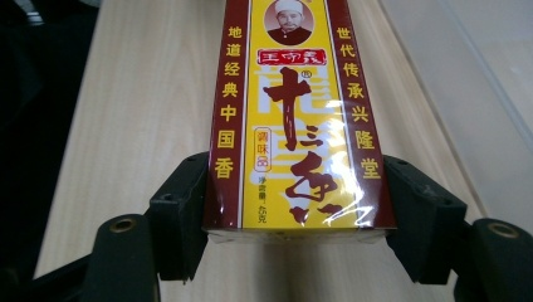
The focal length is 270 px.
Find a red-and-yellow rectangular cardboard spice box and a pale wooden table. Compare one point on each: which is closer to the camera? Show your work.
Red-and-yellow rectangular cardboard spice box: pixel (296, 120), depth ≈ 8.8 cm
Pale wooden table: pixel (127, 126), depth ≈ 16.4 cm
Compare the depths: 8.8 < 16.4
Closer to the camera: red-and-yellow rectangular cardboard spice box
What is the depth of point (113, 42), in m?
0.193
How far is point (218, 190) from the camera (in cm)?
8.0
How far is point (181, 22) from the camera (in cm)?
20.2
